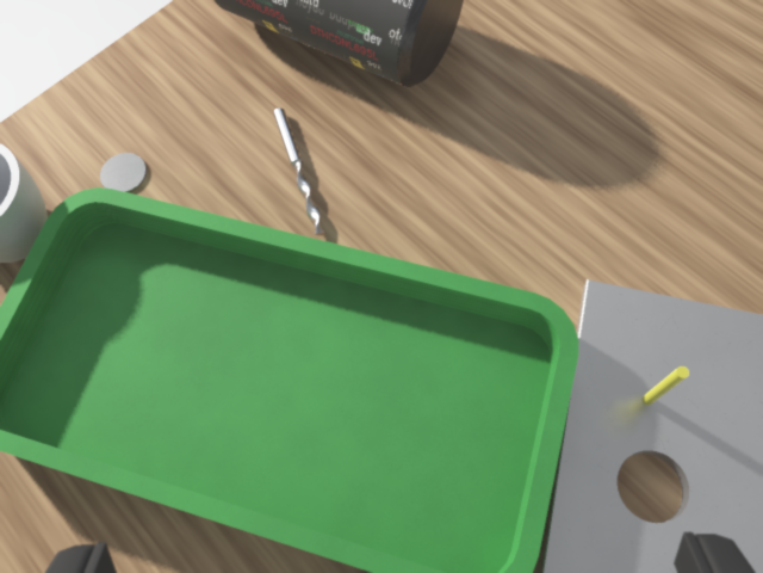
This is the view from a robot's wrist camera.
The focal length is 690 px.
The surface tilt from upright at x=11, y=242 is 9°.
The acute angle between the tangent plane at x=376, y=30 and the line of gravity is 29°.
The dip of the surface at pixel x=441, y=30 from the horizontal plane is 90°.
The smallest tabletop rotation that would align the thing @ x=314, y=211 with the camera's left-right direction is 71°.
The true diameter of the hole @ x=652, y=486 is 3 cm.
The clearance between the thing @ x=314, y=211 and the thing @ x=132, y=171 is 7 cm.
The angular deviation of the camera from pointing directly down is 23°.
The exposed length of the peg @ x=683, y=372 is 4 cm.
